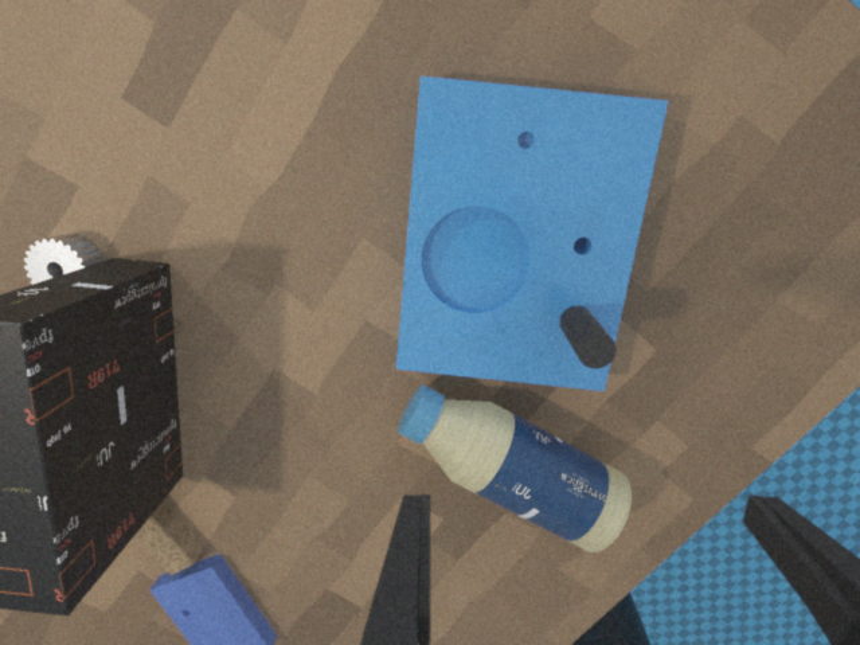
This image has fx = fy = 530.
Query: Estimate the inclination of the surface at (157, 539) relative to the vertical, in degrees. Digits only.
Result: 89
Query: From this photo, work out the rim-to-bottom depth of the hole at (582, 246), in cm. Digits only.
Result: 1.5
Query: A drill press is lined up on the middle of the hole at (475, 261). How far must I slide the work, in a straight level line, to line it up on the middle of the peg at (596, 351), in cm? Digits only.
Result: 6.2
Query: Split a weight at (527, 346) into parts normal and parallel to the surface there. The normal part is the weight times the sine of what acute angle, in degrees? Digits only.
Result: 90
